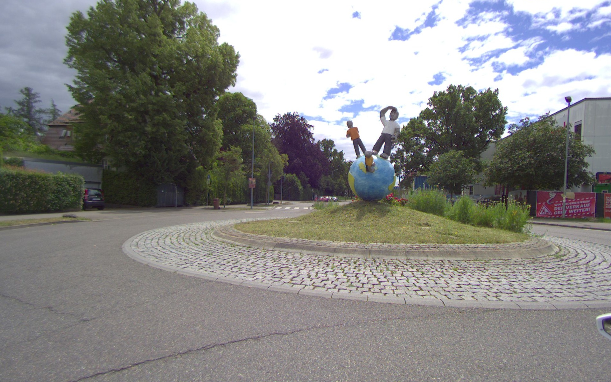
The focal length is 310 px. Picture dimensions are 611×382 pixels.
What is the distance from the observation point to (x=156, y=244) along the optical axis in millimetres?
8306

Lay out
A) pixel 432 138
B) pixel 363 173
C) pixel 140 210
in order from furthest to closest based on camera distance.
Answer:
pixel 432 138, pixel 140 210, pixel 363 173

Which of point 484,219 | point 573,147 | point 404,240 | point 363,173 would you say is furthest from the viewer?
point 573,147

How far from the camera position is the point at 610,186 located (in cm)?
2374

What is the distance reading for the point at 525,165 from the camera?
23.8 meters

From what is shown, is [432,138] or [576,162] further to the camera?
[432,138]

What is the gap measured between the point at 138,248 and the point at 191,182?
23576 mm

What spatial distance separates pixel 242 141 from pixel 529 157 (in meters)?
33.2

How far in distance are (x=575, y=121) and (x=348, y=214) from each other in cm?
3069

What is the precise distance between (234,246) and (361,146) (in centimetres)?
692

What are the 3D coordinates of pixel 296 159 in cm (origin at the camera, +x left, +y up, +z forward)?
(276, 759, 7404)

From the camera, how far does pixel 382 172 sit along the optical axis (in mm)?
11705

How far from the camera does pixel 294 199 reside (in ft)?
211

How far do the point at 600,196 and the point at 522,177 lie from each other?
5192 millimetres

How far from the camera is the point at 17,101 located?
244 ft

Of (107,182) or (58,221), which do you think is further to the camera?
(107,182)

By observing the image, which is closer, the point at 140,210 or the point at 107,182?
the point at 140,210

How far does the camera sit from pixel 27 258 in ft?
21.1

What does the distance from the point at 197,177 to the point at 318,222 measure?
24.4 meters

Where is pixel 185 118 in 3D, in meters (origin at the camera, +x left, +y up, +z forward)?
(10.63, 6.21, 27.23)

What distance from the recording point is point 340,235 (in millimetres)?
7915

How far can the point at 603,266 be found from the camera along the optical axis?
258 inches

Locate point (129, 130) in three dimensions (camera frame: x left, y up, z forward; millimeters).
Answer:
(13892, 4717, 24450)
